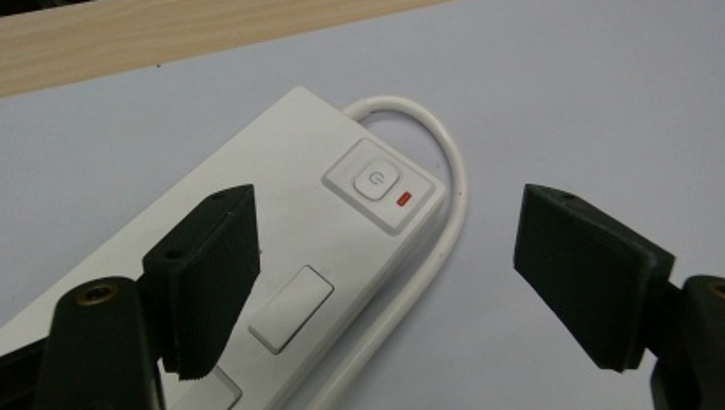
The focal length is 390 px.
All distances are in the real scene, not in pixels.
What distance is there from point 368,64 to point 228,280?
0.553ft

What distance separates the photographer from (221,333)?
0.08 metres

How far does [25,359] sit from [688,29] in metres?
0.34

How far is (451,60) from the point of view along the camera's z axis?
0.22 metres

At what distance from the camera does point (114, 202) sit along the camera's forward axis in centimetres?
17.5

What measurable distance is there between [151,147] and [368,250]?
0.12 m

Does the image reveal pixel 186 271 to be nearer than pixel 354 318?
Yes

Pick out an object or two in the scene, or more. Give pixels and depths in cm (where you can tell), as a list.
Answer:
- white cord (458, 177)
- white power strip (280, 287): 13.6 cm
- power button (373, 181): 15.4 cm
- red indicator (405, 200): 15.0 cm

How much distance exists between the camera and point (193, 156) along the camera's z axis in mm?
188

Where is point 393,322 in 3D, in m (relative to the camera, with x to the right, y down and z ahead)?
(0.011, 0.043, 0.141)

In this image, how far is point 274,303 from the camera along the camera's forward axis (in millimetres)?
132

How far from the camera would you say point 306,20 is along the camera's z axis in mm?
263

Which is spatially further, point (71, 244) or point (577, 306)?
point (71, 244)

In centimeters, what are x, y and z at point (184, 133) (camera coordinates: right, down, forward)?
(-9.0, -3.6, 19.4)

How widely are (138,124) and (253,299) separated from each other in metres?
0.12

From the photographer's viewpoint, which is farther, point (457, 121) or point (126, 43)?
point (126, 43)

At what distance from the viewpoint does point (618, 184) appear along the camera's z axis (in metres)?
0.19

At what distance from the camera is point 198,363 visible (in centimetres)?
7.2
